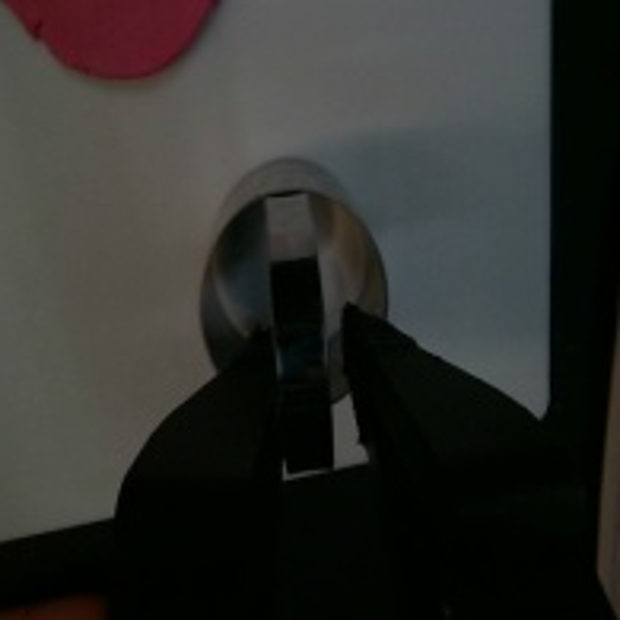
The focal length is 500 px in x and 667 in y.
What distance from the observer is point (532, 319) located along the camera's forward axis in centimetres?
19.9

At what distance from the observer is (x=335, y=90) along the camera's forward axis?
170mm

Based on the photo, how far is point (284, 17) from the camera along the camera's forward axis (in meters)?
0.16

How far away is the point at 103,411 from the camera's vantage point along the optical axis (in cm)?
19.6

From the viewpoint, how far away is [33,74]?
161mm

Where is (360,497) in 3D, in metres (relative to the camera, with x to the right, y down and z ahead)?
(0.021, 0.060, 0.215)

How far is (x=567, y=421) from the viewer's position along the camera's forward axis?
0.699ft

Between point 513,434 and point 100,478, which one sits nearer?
point 513,434

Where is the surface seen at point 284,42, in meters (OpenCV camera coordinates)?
(-0.009, -0.068, 0.165)

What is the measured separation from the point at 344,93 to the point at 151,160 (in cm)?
7.0

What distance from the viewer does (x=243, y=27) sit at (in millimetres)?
163

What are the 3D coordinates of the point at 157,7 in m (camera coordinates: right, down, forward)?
(-0.049, -0.073, 0.155)

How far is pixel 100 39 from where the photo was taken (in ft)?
0.51

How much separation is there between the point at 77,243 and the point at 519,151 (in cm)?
16.3

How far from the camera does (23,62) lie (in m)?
0.16

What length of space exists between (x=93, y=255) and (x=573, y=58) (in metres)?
0.18

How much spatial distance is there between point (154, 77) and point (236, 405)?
0.11 m

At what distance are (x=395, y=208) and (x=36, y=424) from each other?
15.4 cm

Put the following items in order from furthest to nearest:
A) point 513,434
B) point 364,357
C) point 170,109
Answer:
point 170,109, point 364,357, point 513,434

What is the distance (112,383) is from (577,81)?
0.19m

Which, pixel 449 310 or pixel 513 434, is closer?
pixel 513 434

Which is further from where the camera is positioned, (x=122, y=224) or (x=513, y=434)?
(x=122, y=224)

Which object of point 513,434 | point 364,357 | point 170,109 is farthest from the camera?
point 170,109
